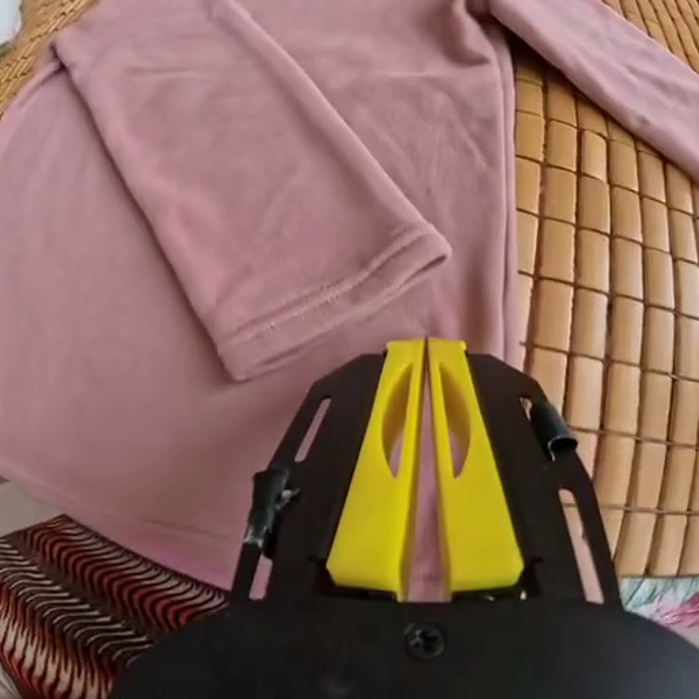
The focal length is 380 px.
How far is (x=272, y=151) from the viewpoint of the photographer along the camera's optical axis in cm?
21.3

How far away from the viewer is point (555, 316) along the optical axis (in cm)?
18.1

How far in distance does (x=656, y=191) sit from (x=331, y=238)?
0.714ft

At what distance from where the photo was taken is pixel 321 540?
0.066 metres

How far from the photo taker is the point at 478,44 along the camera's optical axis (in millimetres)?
209

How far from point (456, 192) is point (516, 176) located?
0.046m

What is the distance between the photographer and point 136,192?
0.724 feet

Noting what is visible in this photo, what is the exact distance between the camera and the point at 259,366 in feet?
0.621

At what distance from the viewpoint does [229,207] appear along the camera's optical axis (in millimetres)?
209

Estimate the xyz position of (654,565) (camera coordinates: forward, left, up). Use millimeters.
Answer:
(149, -166, -126)

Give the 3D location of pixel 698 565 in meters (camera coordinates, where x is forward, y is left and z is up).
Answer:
(0.142, -0.201, -0.135)

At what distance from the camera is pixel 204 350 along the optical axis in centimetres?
19.7

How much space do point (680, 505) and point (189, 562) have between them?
0.275 meters

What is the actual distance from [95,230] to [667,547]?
404 millimetres

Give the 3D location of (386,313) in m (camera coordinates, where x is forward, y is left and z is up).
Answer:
(0.183, -0.018, 0.017)

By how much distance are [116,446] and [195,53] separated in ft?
0.963

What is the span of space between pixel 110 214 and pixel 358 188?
0.168m

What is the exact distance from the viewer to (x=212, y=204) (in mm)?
211
